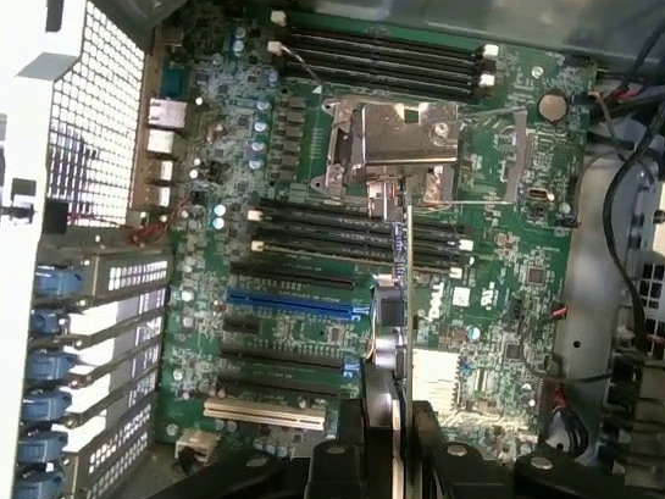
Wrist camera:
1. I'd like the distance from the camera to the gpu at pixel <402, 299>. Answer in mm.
Approx. 144 millimeters
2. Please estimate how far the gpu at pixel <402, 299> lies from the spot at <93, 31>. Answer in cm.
Approx. 21.0 centimeters
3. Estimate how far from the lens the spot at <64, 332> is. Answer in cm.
Approx. 24.1 centimeters
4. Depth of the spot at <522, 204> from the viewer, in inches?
Approx. 13.5 inches
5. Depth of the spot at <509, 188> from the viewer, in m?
Approx. 0.291 meters
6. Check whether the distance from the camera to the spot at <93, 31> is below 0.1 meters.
No
